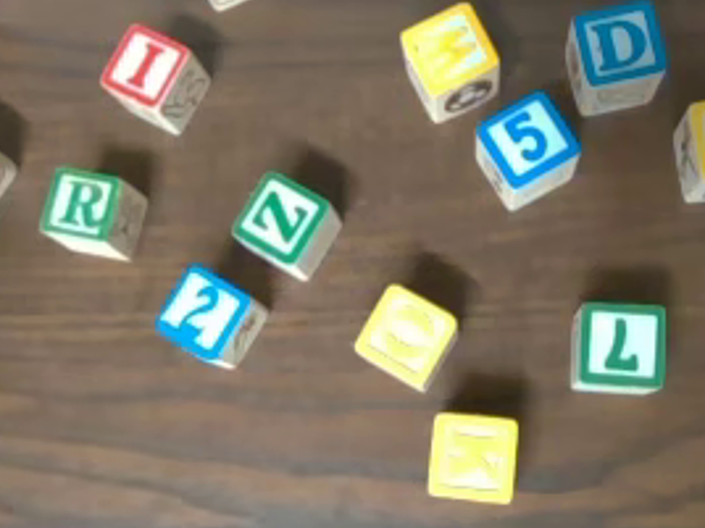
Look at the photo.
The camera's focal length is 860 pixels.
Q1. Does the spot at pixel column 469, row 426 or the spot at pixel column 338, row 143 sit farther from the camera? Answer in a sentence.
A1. As for the spot at pixel column 469, row 426 and the spot at pixel column 338, row 143, the farther away is the spot at pixel column 338, row 143.

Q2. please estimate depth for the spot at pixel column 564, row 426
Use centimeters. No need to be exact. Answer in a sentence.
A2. The spot at pixel column 564, row 426 is at a depth of 33 cm.

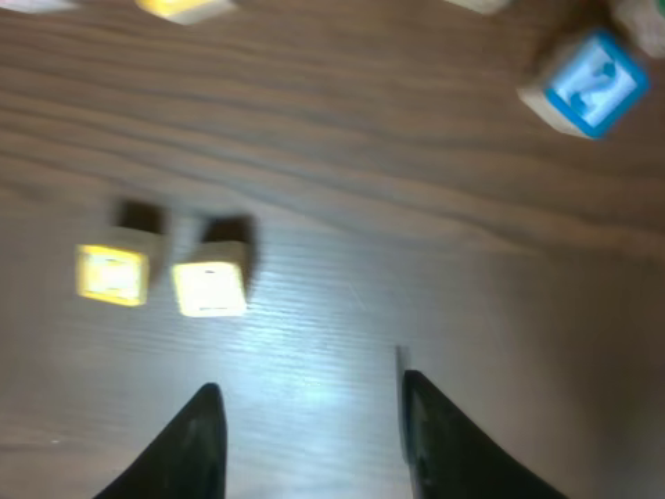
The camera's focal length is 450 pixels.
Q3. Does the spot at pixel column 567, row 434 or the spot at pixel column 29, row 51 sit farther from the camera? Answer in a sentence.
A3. As for the spot at pixel column 567, row 434 and the spot at pixel column 29, row 51, the farther away is the spot at pixel column 567, row 434.

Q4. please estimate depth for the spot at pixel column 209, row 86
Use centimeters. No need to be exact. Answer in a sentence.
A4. The spot at pixel column 209, row 86 is at a depth of 22 cm.

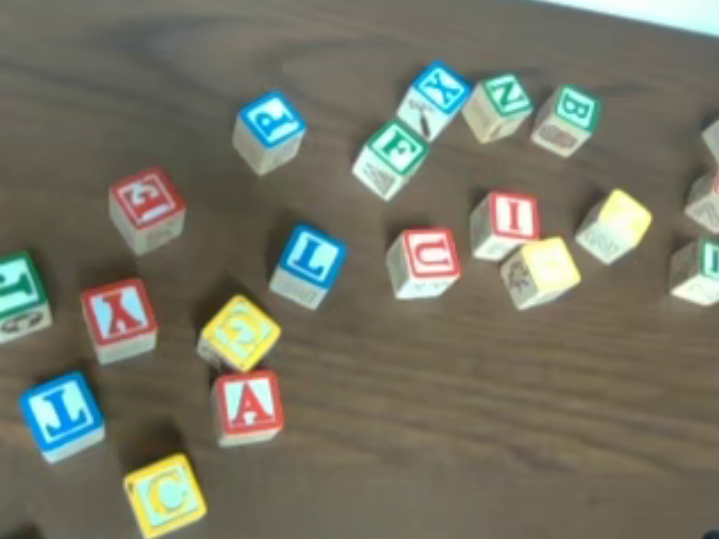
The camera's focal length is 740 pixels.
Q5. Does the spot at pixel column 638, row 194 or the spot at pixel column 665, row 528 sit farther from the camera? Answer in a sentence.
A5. As for the spot at pixel column 638, row 194 and the spot at pixel column 665, row 528, the farther away is the spot at pixel column 638, row 194.

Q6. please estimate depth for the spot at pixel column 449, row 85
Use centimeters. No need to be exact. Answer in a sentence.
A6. The spot at pixel column 449, row 85 is at a depth of 47 cm.

